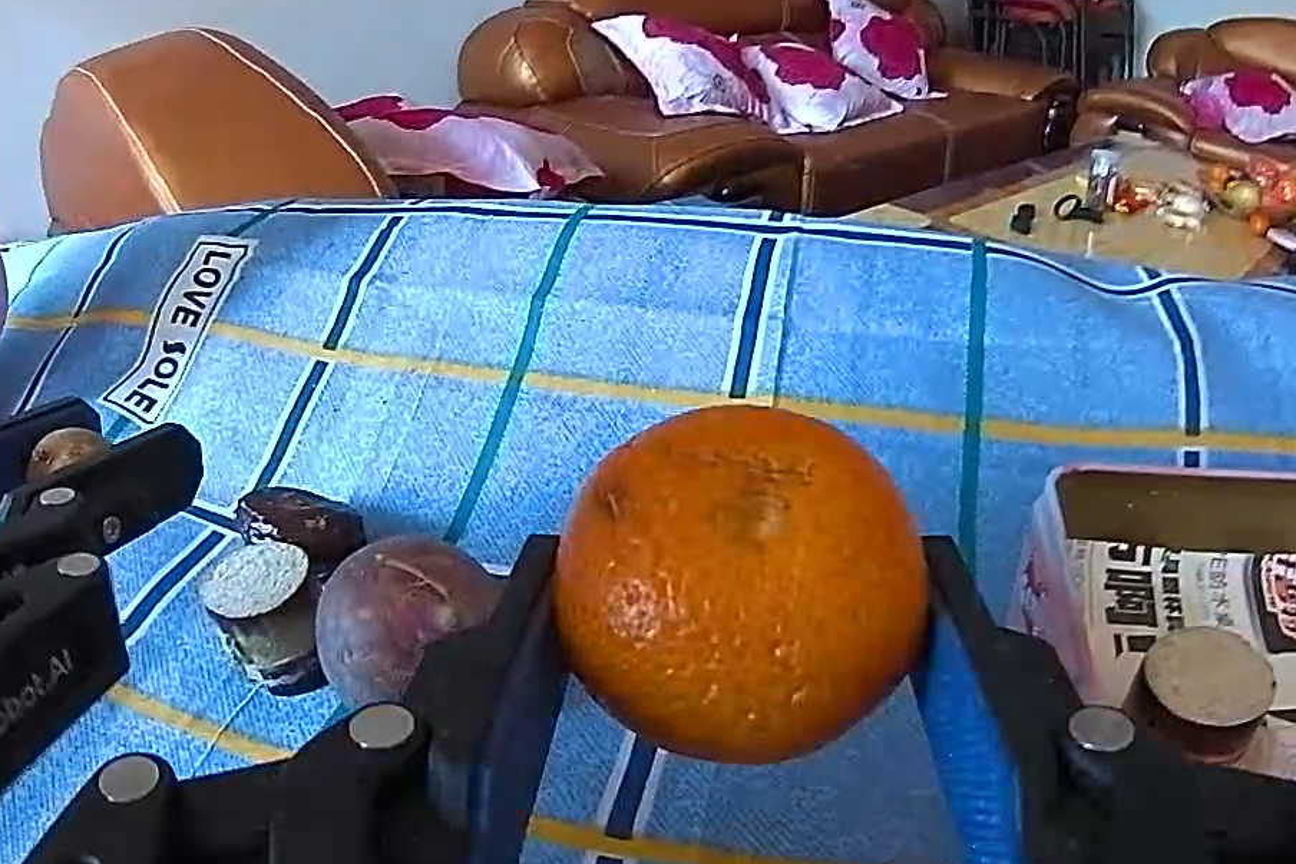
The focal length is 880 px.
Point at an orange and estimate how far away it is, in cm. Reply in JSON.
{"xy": [741, 586], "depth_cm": 9.3}
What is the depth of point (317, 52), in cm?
209.3
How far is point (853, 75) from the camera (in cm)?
259.8
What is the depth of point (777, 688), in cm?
9.0
